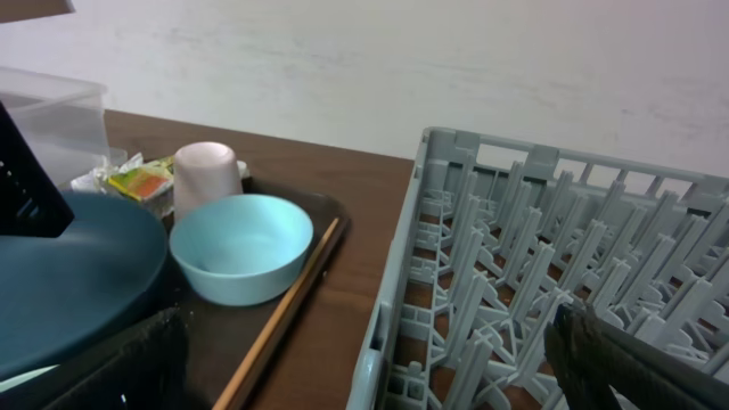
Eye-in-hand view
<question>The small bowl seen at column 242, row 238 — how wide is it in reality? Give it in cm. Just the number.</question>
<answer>11.1</answer>
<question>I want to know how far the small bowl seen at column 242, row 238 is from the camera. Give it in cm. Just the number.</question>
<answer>37.2</answer>
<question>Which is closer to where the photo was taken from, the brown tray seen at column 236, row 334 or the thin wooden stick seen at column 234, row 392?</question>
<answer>thin wooden stick</answer>
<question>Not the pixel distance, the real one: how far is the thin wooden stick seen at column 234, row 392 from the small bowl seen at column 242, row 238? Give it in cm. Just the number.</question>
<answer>16.4</answer>
